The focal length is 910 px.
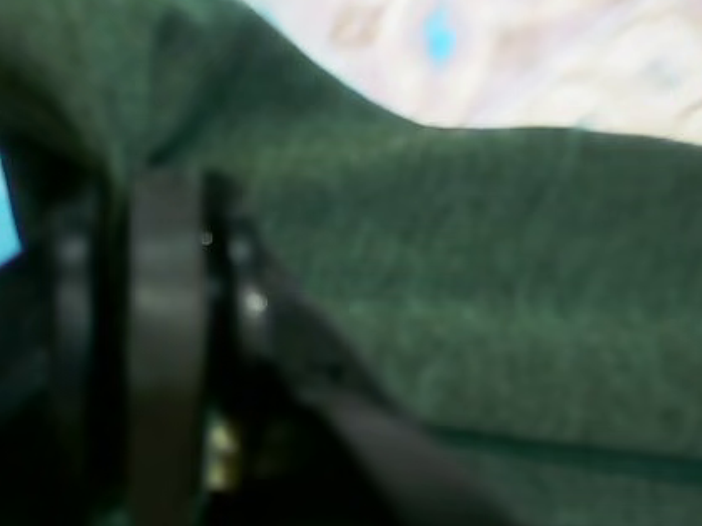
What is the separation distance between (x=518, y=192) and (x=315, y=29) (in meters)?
0.07

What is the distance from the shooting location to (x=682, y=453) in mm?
231

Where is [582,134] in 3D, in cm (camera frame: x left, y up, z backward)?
(-5.4, 3.1, -23.8)

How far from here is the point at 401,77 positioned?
0.25m

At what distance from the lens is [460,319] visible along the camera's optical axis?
0.728ft

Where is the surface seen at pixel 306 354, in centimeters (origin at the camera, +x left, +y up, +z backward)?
(0.5, -0.9, -9.0)

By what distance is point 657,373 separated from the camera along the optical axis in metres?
0.23

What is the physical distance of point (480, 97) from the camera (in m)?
0.26

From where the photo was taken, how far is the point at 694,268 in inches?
9.44

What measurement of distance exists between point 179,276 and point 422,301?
0.13 metres

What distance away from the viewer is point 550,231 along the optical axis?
23.1 cm

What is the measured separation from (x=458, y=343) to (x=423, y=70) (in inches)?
3.06

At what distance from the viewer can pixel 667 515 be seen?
0.758ft

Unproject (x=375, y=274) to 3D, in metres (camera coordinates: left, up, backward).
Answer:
(-0.004, -0.003, -0.217)

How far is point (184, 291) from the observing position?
0.09 metres
